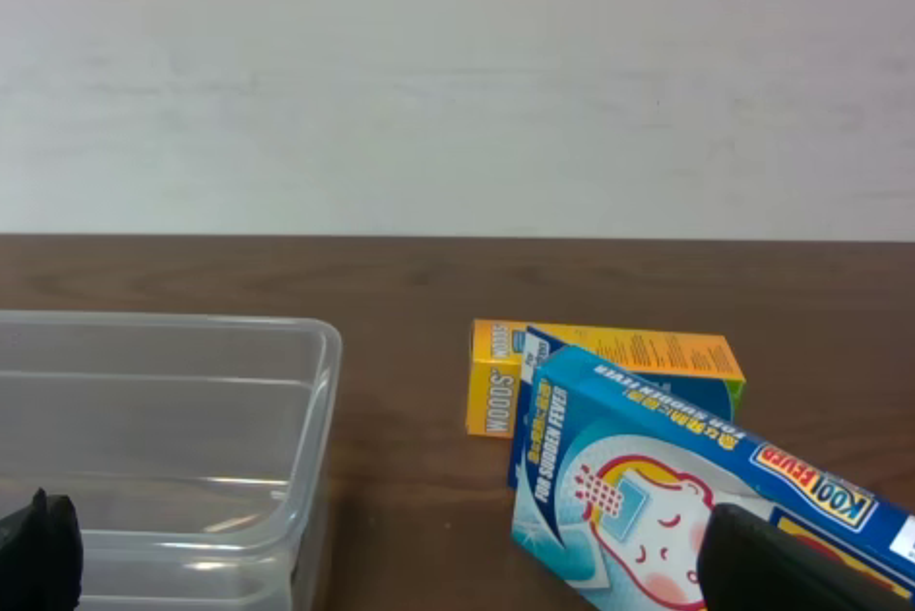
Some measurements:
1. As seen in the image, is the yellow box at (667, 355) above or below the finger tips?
Above.
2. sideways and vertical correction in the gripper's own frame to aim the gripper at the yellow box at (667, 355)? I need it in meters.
Right 0.148 m; down 0.085 m.
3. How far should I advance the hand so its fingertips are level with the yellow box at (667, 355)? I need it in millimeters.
226 mm.
